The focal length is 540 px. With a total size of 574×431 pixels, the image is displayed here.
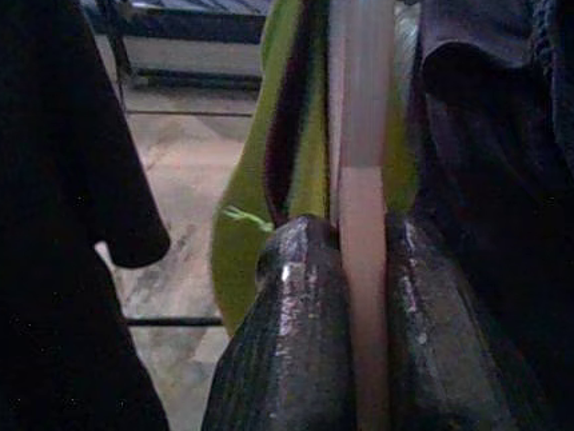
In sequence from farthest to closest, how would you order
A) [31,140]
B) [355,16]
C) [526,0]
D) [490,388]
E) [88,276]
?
[88,276] → [31,140] → [526,0] → [355,16] → [490,388]

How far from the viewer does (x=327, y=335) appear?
0.064 m

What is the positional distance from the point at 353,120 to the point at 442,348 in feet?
0.120

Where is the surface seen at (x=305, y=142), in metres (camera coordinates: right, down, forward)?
(0.004, -0.017, 0.120)

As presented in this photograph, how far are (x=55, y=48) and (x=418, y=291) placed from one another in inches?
16.13

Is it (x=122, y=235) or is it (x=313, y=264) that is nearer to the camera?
(x=313, y=264)

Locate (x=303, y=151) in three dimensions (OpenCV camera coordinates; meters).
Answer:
(0.004, -0.014, 0.120)

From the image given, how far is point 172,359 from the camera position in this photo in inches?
35.65

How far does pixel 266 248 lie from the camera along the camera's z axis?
8.0 centimetres

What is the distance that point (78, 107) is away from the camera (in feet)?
1.433

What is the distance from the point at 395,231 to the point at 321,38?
6.0 cm

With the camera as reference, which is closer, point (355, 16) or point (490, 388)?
point (490, 388)

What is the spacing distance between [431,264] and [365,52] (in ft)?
0.107

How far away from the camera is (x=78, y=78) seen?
427mm

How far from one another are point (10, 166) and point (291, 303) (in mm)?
373

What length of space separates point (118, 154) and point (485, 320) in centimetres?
45.9

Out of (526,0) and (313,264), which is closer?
(313,264)

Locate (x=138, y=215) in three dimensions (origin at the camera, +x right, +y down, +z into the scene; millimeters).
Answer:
(-144, -1, 526)

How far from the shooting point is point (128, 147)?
1.644 feet

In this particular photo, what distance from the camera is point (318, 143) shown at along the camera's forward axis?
0.383 feet

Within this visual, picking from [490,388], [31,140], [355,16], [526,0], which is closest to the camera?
[490,388]

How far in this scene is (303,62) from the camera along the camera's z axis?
123 millimetres

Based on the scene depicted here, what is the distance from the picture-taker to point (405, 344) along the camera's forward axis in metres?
0.064
